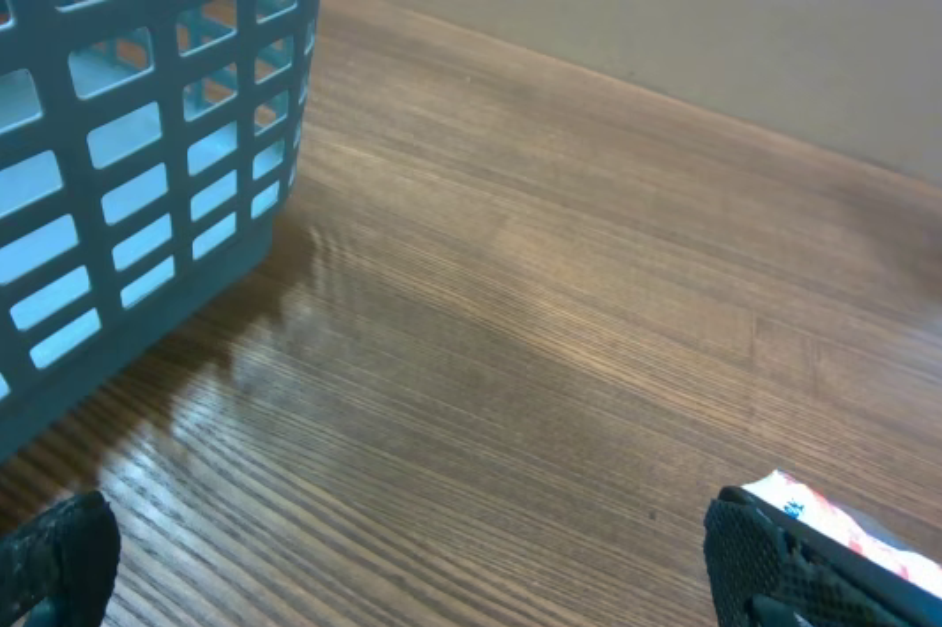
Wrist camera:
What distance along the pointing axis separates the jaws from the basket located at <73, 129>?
88 millimetres
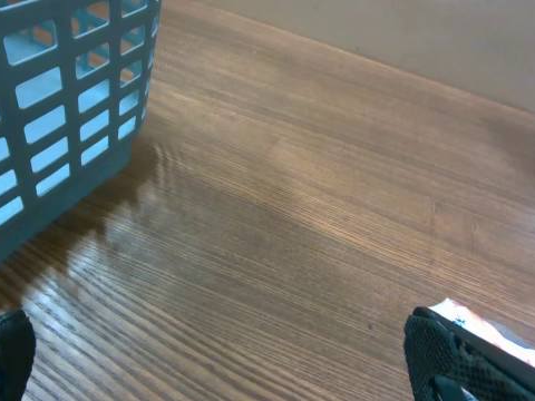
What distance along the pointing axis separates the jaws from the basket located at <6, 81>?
88 millimetres
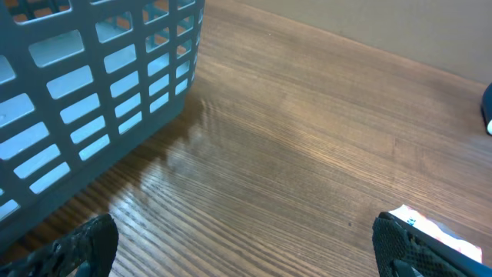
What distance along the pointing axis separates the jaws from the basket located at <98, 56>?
88 millimetres
